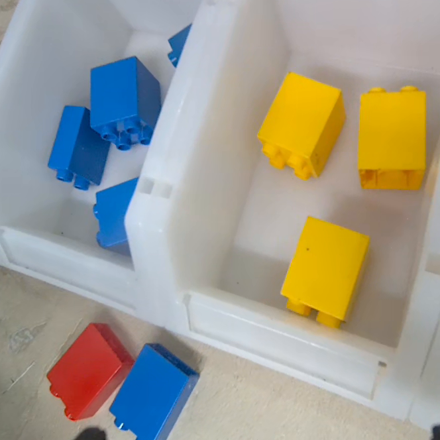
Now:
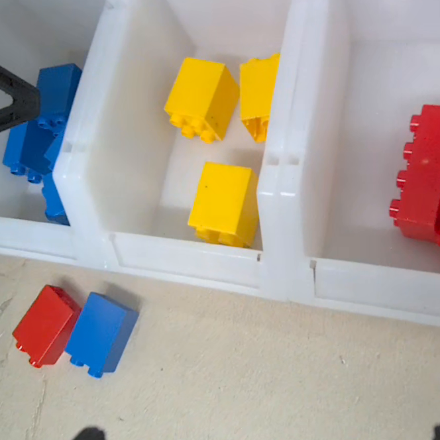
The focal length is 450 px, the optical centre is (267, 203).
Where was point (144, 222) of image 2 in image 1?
[215, 268]
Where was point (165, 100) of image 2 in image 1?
[259, 124]
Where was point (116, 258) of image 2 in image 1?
[187, 321]
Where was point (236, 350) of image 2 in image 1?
out of view
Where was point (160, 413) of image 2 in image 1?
out of view
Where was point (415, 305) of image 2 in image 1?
out of view
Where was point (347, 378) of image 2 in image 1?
out of view
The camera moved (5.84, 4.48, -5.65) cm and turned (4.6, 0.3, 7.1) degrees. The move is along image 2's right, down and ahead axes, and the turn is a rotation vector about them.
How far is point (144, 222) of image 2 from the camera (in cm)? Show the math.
In image 1: (215, 268)
Lens distortion: small
With the camera's turn undone = (215, 268) rotated by (-4.6, -0.3, -7.1) degrees = (223, 312)
Parallax in y = 312 - 222 = 90 px
Pixels from centre = 312 - 203 = 109 px
Depth = (focal length * move down - pixels from centre * move ahead) / parallax = (450 * 4.48 - 109 * (-5.65)) / 90 = (2016 - (-615.85)) / 90 = 2631.85 / 90 = 29.2 cm
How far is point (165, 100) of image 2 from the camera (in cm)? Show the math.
In image 1: (259, 124)
Lens distortion: small, but non-square pixels can throw off triangulation
Estimated depth ~ 31.1 cm
